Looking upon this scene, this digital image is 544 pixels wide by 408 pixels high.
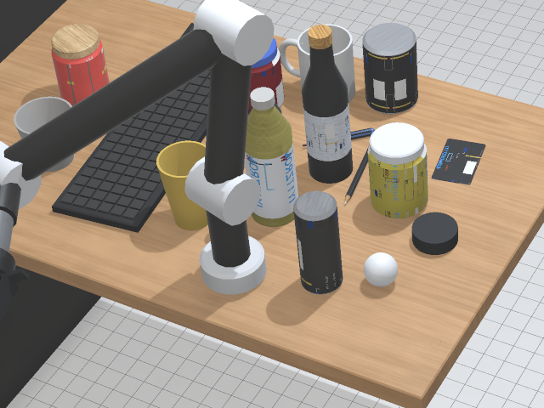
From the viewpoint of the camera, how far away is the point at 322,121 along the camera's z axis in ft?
7.064

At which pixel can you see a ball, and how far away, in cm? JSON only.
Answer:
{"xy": [380, 269], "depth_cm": 204.3}

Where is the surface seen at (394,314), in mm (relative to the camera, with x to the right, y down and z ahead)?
(151, 137, 2034)

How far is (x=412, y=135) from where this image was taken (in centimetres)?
211.4

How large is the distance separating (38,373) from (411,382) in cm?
113.9

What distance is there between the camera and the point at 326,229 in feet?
6.547

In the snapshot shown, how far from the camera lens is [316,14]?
3657mm

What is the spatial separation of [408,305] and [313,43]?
0.352 meters

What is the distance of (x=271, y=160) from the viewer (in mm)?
2093

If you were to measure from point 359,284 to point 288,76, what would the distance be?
1.454 ft

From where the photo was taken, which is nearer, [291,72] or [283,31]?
[291,72]

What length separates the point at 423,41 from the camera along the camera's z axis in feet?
11.654

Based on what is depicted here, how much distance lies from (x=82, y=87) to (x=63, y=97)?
0.045 meters

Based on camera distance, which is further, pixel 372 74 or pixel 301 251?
pixel 372 74

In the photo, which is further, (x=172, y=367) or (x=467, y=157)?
(x=172, y=367)

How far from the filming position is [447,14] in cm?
361.5

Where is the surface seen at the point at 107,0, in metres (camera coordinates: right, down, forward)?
(-0.258, -0.319, 2.590)

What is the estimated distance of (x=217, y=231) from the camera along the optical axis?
203.4 cm
